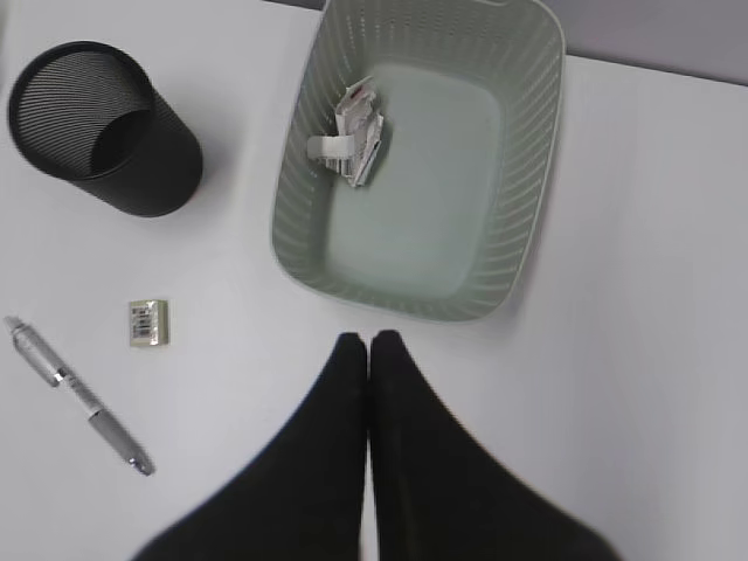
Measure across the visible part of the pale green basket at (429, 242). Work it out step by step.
Real size ≈ 15.3 cm
Edge pixels: (293, 121), (547, 173)
Size in pixels = √((547 − 293)² + (173 − 121)²) = 259 px
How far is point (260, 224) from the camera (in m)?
0.398
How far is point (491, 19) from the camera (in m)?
0.344
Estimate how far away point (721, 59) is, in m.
0.402
